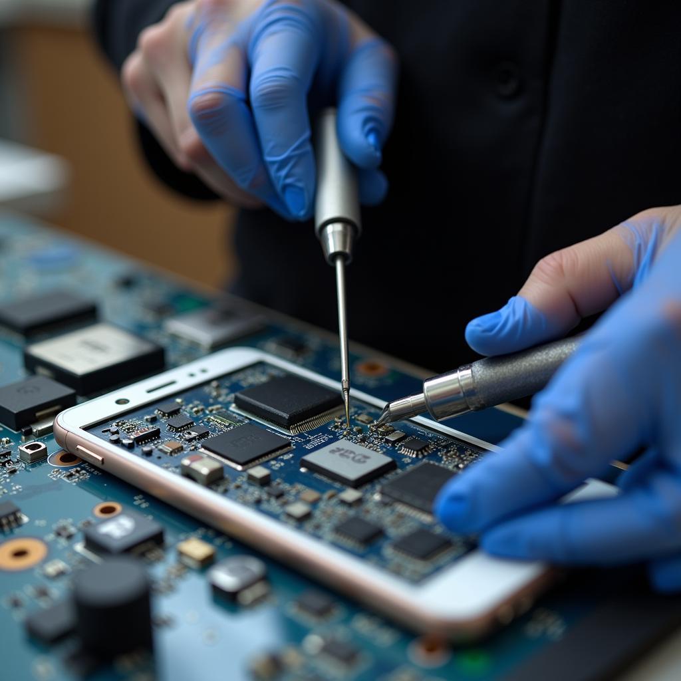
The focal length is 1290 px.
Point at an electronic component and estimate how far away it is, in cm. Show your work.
Pixel: (94, 358)
Opposite edges: (24, 359), (163, 356)
Span in pixels = √((163 - 24)² + (359 - 356)²) = 139 px
True span ≈ 4.5 cm
Depth = focal length · true span / span in pixels = 1290 · 4.5 / 139 = 41.8 cm
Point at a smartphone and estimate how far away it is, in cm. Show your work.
Pixel: (306, 484)
Opposite edges: (112, 392), (535, 593)
Span in pixels = √((535 - 112)² + (593 - 392)²) = 468 px
True span ≈ 12.3 cm
Depth = focal length · true span / span in pixels = 1290 · 12.3 / 468 = 33.9 cm
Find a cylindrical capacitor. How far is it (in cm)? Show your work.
Pixel: (113, 606)
Opposite edges: (113, 558), (114, 656)
Span in pixels = √((114 - 113)² + (656 - 558)²) = 98 px
True span ≈ 2.2 cm
Depth = focal length · true span / span in pixels = 1290 · 2.2 / 98 = 29.0 cm
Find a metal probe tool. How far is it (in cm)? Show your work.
Pixel: (336, 220)
Opposite edges: (328, 108), (347, 427)
Span in pixels = √((347 - 328)² + (427 - 108)²) = 320 px
True span ≈ 10.1 cm
Depth = focal length · true span / span in pixels = 1290 · 10.1 / 320 = 40.7 cm
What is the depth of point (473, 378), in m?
0.351
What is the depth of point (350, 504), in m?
0.328
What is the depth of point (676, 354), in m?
0.301
